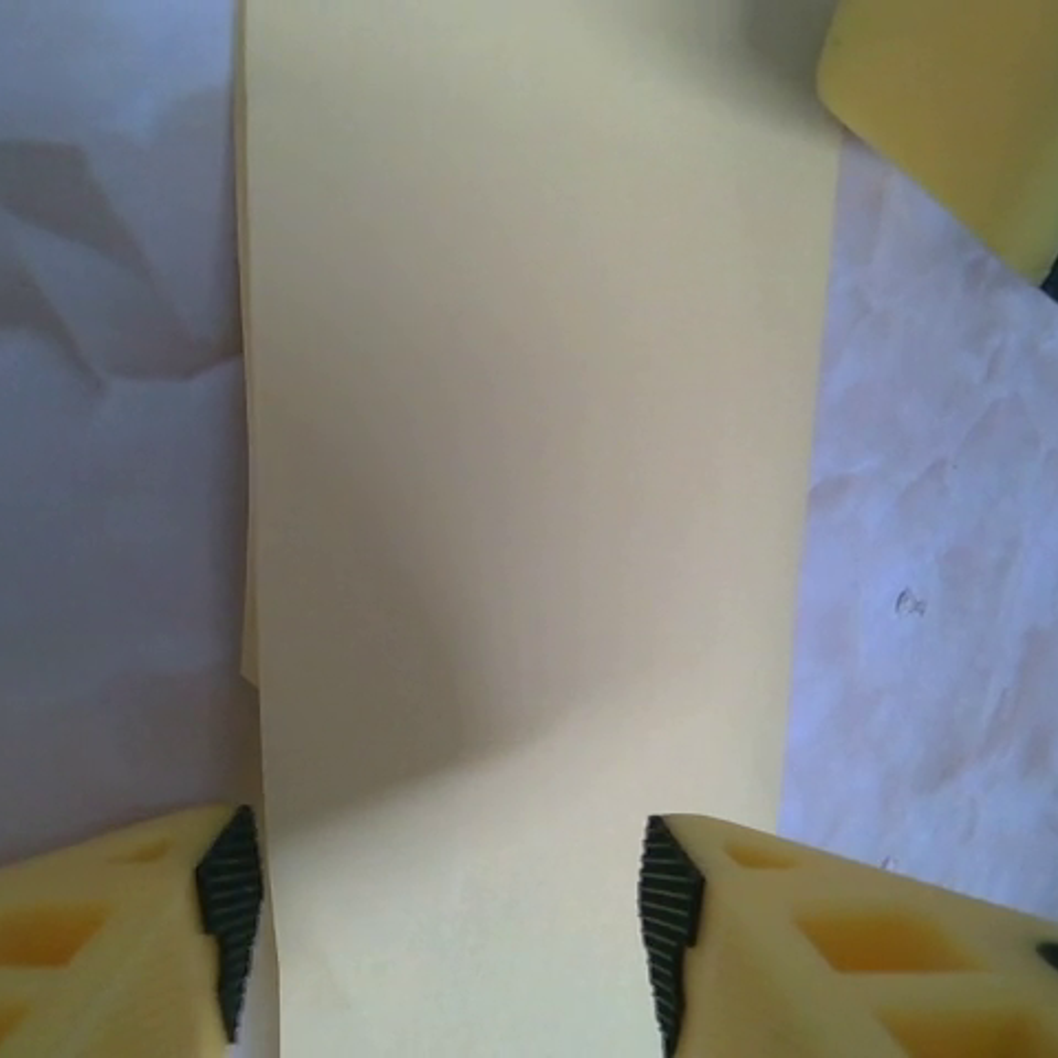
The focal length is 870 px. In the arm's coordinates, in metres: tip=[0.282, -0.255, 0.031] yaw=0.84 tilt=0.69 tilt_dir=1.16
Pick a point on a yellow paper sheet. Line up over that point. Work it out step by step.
Yellow paper sheet: at (538, 219)
Spot straight below the gripper: (366, 787)
Error right in the image: about 0.024 m
Error up in the image: about 0.067 m
Image right, in the arm's axes = (cos(yaw), sin(yaw)) = (cos(0.84), sin(0.84)) = (0.667, 0.745)
Image up, in the arm's axes = (-sin(yaw), cos(yaw)) = (-0.745, 0.667)
Move = error right * image right + error up * image up = 0.024 * (0.667, 0.745) + 0.067 * (-0.745, 0.667) = (-0.034, 0.063) m
Goal = tip + move = (0.282, -0.255) + (-0.034, 0.063) = (0.248, -0.192) m
Distance to move = sqrt((-0.034)^2 + 0.063^2) = 0.072 m
Lined up before moving (within 0.02 m)? 0.072 >= 0.02, so no
